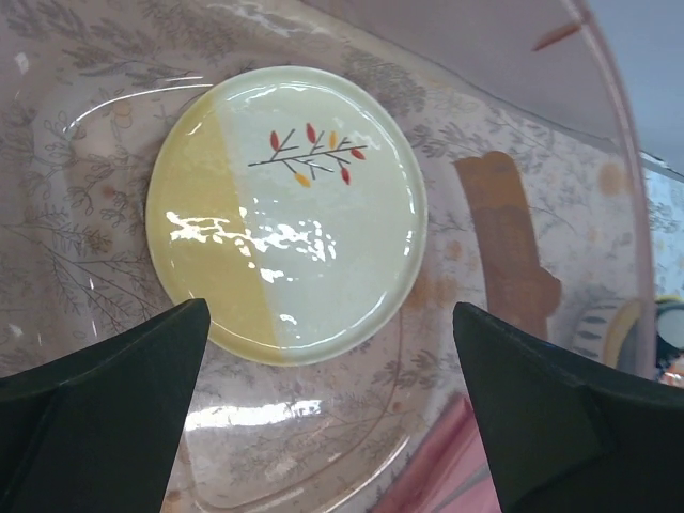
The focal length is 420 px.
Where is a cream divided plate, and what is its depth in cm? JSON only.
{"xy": [289, 203], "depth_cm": 29.4}
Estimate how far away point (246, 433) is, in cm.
30.6
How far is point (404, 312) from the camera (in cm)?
35.9
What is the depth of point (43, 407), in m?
0.07
